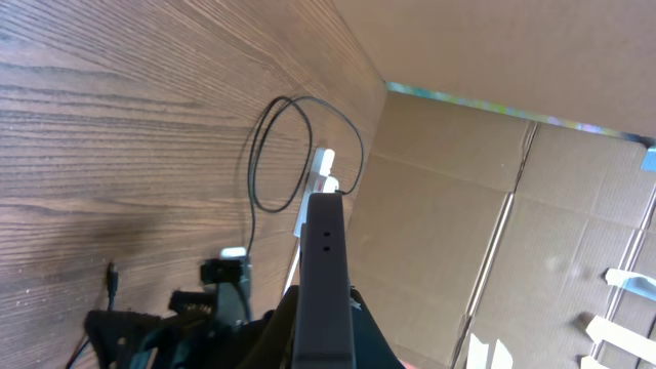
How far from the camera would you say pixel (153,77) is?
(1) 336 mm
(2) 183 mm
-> 1
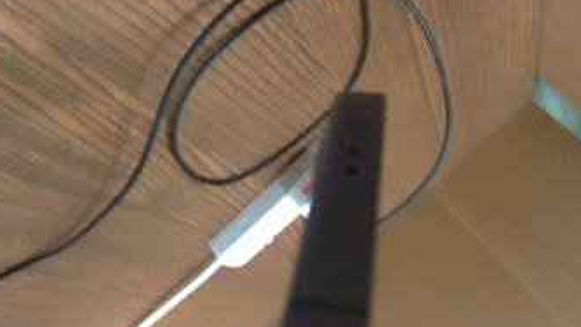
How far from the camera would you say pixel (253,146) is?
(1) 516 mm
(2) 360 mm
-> 1
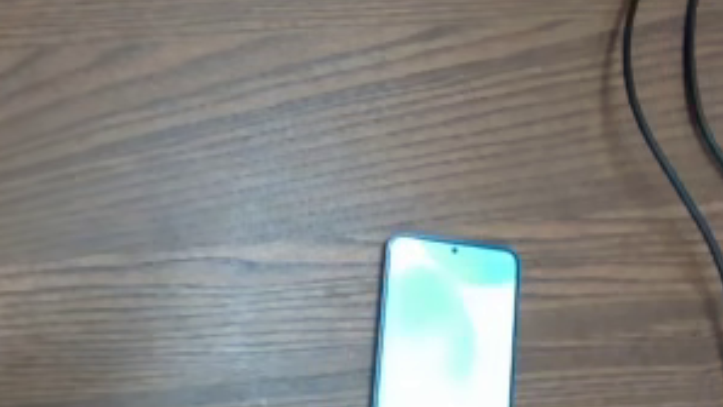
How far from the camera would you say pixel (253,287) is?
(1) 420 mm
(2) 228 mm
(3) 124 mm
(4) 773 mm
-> 1
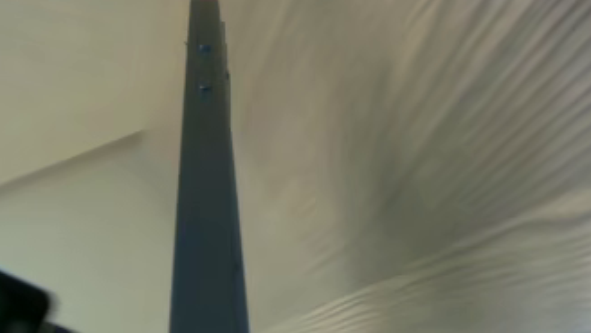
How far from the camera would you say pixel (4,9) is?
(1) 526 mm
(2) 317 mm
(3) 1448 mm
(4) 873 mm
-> 1
